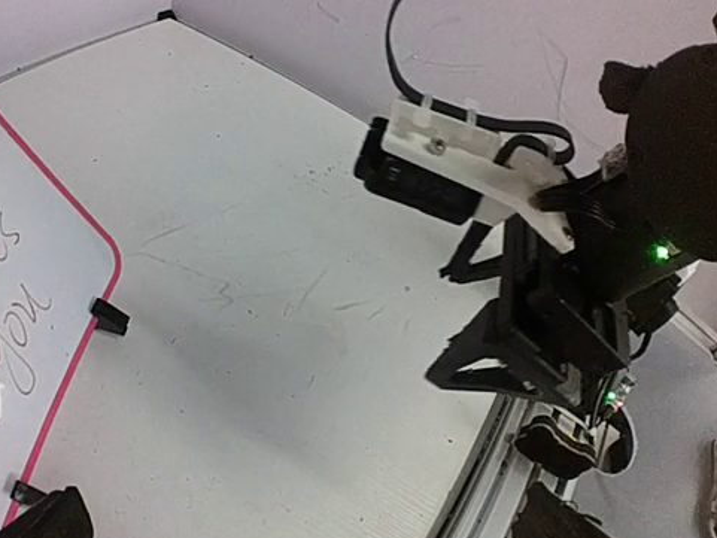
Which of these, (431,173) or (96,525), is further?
(96,525)

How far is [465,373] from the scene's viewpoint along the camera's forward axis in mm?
249

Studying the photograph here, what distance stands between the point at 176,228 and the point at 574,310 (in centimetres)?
38.4

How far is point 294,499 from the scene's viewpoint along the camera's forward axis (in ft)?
1.120

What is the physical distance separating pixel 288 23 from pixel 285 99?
5.41 inches

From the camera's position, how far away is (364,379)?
429mm

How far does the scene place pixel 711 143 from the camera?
0.105 metres

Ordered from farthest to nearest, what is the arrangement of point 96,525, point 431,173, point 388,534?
point 388,534
point 96,525
point 431,173

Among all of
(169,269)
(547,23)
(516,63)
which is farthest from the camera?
(516,63)

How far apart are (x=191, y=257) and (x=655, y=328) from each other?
1.473 ft

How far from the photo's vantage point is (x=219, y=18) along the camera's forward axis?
29.28 inches

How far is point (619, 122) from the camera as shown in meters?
0.551

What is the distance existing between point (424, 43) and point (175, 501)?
59.1cm

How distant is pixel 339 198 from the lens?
56.7 centimetres

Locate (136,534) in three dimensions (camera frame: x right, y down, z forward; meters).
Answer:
(-0.145, 0.180, 0.286)

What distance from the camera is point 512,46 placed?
1.869ft

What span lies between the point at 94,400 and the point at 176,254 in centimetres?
16.1

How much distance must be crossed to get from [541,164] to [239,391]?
0.288 m

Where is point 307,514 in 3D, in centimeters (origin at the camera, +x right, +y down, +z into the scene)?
(-3.4, 17.8, 33.7)

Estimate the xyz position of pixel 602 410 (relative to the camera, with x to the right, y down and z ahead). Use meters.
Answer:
(0.254, 0.144, 0.471)

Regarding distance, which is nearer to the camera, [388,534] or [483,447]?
[388,534]

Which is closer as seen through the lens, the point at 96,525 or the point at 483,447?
the point at 96,525

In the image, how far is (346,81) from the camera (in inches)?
27.72
